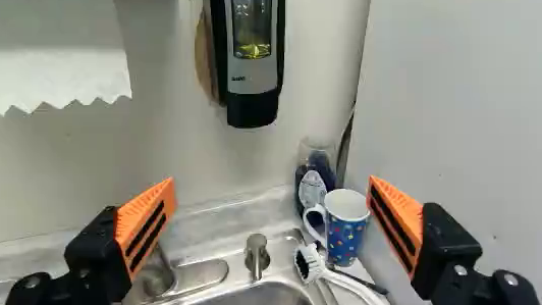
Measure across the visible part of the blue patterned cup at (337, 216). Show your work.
True size ≈ 12.2 cm
Opposite edges: (324, 196), (359, 248)
Apparent size = √((359 − 324)² + (248 − 196)²) = 63 px
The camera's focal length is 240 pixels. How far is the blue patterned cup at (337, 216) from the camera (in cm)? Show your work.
Distance from the camera = focal length × true size / apparent size = 240 × 12.2 / 63 = 46.5 cm
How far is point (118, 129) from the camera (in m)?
0.436
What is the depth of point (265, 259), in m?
0.520
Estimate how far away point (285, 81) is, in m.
0.491
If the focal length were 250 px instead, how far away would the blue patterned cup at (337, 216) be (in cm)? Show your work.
Distance from the camera = focal length × true size / apparent size = 250 × 12.2 / 63 = 48.4 cm
